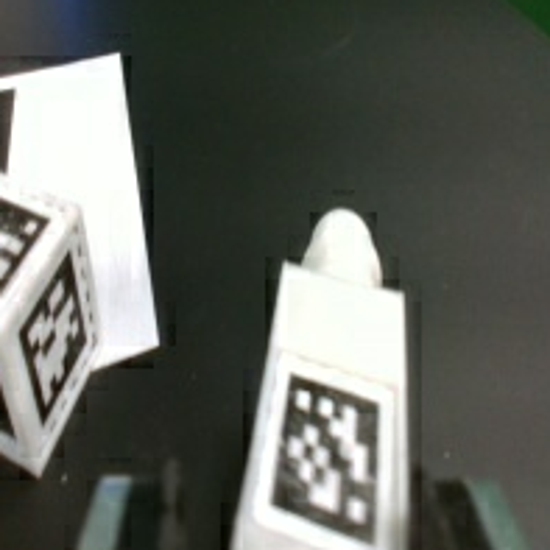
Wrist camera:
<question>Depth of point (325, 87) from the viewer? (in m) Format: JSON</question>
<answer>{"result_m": 0.227}</answer>
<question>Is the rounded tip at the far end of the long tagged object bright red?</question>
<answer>No, the rounded tip is white.</answer>
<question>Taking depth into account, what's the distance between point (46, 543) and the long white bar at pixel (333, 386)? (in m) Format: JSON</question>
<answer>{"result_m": 0.076}</answer>
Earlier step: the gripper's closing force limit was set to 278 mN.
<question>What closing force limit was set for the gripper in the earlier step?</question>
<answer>The closing force limit was set to 278 mN.</answer>
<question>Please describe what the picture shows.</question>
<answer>A white elongated object with a rounded tip and a black-and-white square marker lies on a dark surface, with a marker-covered cube and a white sheet to the left.</answer>
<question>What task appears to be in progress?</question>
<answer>Possibly approaching or grasping a tagged object.</answer>
